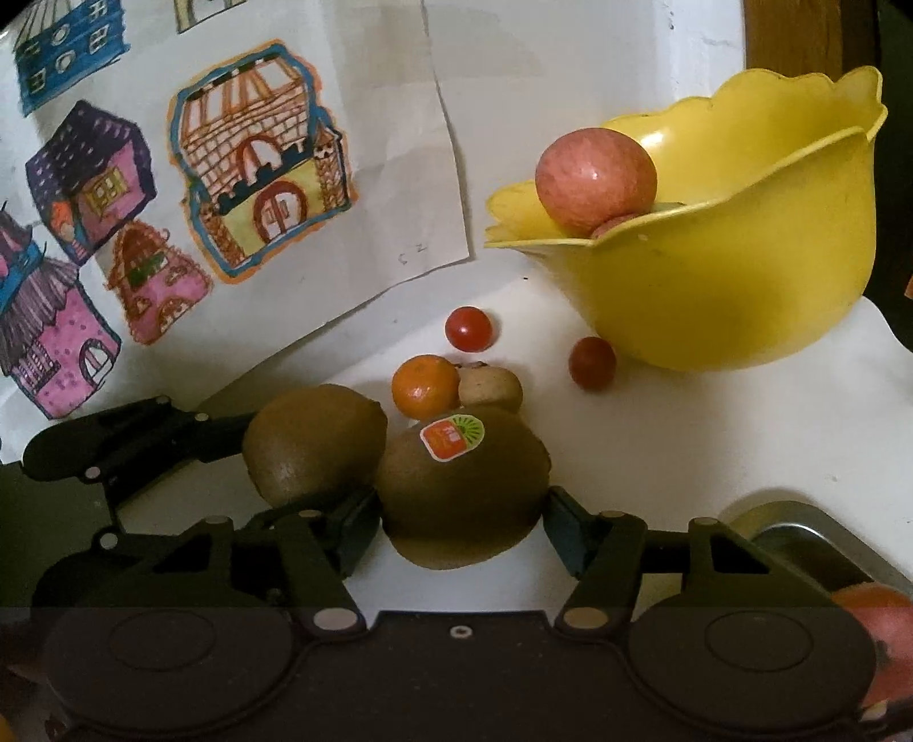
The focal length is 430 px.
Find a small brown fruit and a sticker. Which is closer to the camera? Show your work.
Small brown fruit: at (491, 388), depth ≈ 18.8 cm
Sticker: at (453, 438), depth ≈ 12.3 cm
Compare the depths: 12.3 < 18.8
Closer: sticker
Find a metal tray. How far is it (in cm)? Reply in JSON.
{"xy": [799, 537], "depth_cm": 12.1}
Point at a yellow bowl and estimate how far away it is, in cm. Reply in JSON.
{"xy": [742, 286], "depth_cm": 10.9}
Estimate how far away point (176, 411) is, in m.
0.173
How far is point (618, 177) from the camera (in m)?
0.178
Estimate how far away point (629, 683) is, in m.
0.042
